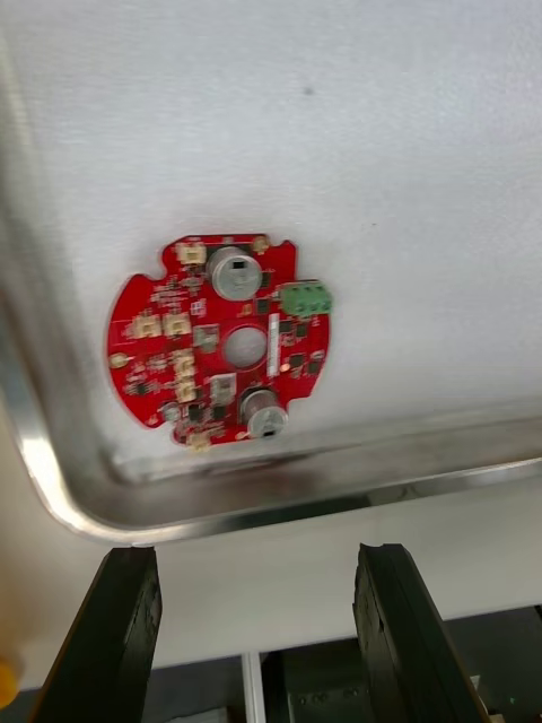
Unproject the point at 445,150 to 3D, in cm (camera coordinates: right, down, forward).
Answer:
(7.0, -7.6, 16.7)

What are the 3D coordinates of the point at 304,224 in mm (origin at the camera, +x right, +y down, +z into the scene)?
(17, -49, 172)

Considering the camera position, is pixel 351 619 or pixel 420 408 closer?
pixel 420 408

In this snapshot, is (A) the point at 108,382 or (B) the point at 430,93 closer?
(B) the point at 430,93

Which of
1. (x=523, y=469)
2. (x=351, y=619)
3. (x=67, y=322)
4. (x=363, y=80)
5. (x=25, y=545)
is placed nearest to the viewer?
(x=363, y=80)

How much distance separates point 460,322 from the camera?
0.198m

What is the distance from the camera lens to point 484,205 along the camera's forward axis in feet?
0.580

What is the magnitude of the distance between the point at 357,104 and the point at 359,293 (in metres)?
0.070

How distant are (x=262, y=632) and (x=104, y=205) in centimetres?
27.0

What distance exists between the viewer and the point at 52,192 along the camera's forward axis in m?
0.155

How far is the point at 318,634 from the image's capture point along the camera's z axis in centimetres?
29.1

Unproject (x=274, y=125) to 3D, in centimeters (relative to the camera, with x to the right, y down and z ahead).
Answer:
(0.5, -8.0, 15.7)

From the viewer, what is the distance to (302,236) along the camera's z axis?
0.569 ft

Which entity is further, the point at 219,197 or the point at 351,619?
the point at 351,619

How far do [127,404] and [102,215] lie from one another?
7.3cm

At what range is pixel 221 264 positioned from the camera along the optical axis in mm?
148

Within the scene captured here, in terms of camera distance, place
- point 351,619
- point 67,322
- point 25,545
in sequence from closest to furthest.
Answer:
1. point 67,322
2. point 25,545
3. point 351,619

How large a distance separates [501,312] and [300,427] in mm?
105

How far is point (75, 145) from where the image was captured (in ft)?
0.493

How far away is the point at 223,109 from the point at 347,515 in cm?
20.9

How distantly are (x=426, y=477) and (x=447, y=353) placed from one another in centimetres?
5.7

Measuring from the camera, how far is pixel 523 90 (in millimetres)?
161

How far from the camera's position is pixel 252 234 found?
0.168 m
